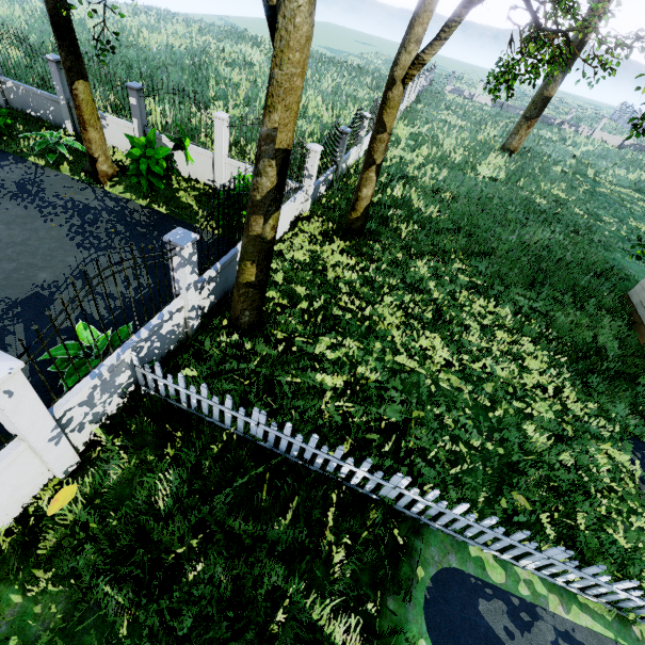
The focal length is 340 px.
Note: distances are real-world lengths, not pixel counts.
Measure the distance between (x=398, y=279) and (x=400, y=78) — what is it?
5.10 metres

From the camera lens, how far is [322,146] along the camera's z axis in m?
10.8

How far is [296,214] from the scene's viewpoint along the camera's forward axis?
38.2 feet

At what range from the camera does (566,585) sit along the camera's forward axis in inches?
213

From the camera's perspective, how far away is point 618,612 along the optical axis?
5.37 m

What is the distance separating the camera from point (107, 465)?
5173 millimetres

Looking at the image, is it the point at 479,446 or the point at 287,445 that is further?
the point at 479,446

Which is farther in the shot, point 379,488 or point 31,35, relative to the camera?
point 31,35

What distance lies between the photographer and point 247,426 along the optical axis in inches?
250

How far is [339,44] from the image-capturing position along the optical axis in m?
57.7

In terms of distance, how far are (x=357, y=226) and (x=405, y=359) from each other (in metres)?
5.06

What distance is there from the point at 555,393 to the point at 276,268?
8.00 meters

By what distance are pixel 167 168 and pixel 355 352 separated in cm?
827

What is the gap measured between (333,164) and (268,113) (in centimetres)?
907

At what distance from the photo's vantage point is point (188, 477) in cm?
550

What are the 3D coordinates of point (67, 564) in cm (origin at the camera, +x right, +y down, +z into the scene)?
(-346, 328, 452)

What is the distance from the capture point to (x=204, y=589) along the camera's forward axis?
4.56 metres

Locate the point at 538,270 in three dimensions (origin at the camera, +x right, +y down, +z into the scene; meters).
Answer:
(7.34, -1.77, 11.77)

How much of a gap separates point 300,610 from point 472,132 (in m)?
31.1

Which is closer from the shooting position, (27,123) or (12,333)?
(12,333)

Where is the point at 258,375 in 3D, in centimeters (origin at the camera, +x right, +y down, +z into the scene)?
(-139, 115, 732)

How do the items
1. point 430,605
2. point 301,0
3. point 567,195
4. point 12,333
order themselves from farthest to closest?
1. point 567,195
2. point 12,333
3. point 430,605
4. point 301,0

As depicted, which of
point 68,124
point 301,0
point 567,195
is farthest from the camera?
point 567,195
